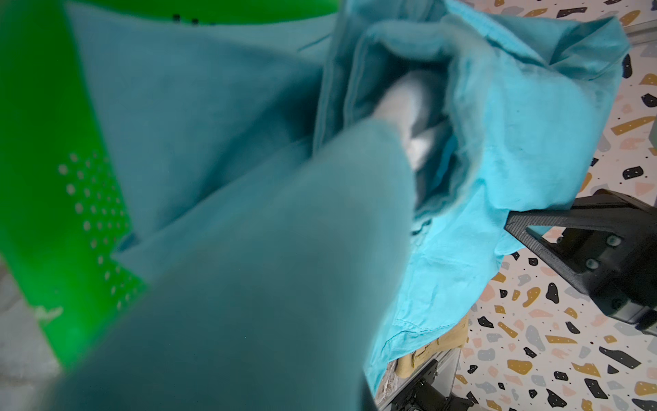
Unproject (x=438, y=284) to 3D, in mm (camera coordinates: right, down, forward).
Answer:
(91, 56, 185)

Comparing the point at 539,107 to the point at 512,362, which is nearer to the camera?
the point at 539,107

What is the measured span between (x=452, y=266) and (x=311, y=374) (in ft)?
0.547

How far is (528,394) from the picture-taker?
65.5cm

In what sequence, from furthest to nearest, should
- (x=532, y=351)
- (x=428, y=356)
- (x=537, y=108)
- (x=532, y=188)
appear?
(x=532, y=351), (x=428, y=356), (x=532, y=188), (x=537, y=108)

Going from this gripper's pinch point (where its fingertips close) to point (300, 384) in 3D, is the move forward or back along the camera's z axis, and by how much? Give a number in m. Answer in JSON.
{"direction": "back", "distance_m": 0.045}

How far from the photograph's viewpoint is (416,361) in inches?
20.10

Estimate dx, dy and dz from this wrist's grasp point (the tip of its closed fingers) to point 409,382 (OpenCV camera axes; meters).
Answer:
(0.200, 0.334, 0.452)

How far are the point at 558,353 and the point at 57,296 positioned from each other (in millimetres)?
934

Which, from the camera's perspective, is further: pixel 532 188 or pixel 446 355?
pixel 446 355

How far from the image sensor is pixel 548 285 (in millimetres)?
598

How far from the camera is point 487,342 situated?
0.720 meters

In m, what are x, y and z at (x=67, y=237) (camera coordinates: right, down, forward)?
(-0.112, 0.011, 0.100)

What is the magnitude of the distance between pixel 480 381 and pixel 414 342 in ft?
2.639

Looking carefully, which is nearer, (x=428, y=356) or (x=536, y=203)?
(x=536, y=203)

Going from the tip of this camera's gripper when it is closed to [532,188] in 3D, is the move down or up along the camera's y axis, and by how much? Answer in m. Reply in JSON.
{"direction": "up", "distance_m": 0.064}

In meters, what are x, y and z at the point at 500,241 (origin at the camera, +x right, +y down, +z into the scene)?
(0.144, 0.025, 0.190)

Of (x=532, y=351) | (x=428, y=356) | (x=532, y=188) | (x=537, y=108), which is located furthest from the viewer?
(x=532, y=351)

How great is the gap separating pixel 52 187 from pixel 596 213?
30.2 centimetres

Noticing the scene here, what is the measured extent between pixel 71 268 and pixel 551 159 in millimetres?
260

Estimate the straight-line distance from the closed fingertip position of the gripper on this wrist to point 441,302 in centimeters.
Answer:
14.0

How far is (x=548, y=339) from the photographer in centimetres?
60.9

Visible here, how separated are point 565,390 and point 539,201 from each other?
0.781 metres

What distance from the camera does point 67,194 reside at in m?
0.093

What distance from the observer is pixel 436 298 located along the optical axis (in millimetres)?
189

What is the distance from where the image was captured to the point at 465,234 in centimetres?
16.7

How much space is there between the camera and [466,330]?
24.02 inches
